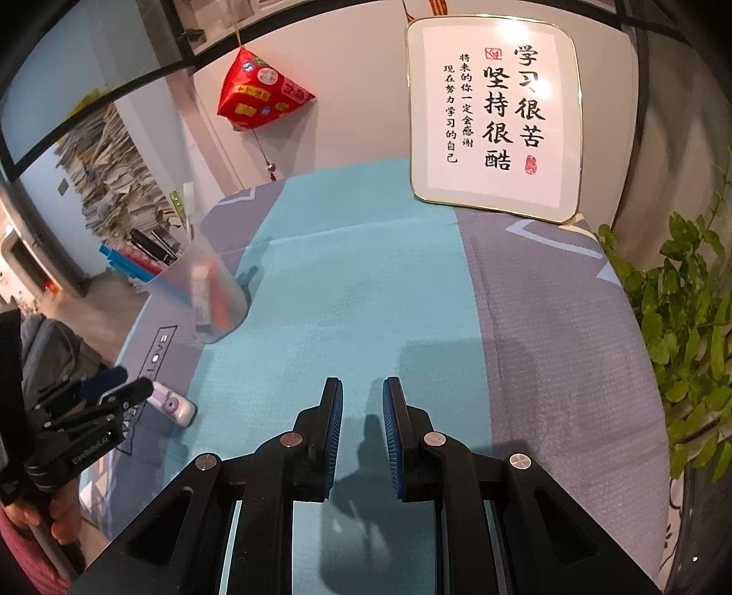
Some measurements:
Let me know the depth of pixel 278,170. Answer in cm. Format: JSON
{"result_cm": 64}
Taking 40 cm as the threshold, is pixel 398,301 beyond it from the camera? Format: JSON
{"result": false}
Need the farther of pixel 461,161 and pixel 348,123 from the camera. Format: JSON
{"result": "pixel 348,123"}
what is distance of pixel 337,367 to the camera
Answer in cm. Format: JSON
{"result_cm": 20}
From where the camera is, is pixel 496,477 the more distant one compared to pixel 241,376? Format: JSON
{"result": false}
